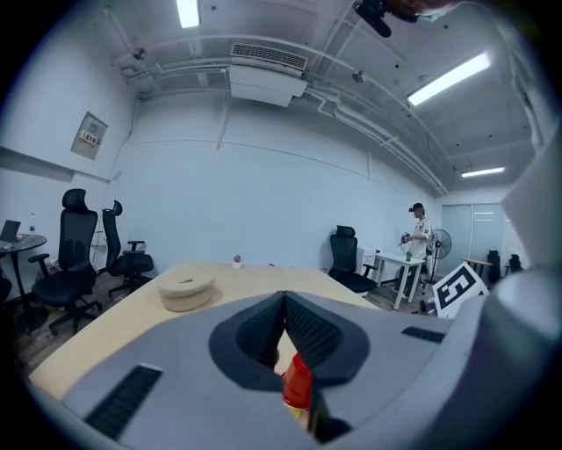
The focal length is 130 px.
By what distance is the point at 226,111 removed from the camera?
151.5 cm

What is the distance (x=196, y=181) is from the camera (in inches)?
60.24

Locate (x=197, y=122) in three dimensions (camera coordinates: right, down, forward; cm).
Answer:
(-125.3, -156.7, 148.3)

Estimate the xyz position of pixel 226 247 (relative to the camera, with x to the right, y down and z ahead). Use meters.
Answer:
(-0.713, 0.270, 1.646)

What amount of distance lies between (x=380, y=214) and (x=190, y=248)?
3254mm

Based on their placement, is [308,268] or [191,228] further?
[191,228]

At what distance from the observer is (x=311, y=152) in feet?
6.160

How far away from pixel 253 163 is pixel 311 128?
1.182 meters

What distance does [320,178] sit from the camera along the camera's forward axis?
191.0 cm

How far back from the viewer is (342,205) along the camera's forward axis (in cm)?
200.7

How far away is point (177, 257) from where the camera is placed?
4.918 feet

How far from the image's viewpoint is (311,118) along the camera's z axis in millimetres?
1871

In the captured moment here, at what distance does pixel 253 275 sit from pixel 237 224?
1055mm

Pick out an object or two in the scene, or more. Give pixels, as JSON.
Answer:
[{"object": "person", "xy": [420, 236]}, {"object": "red cup", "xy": [297, 387]}]

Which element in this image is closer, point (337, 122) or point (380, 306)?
point (380, 306)

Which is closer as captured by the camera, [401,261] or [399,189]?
[401,261]

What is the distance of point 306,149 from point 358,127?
0.930 meters

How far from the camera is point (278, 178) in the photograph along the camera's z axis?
177.5 centimetres
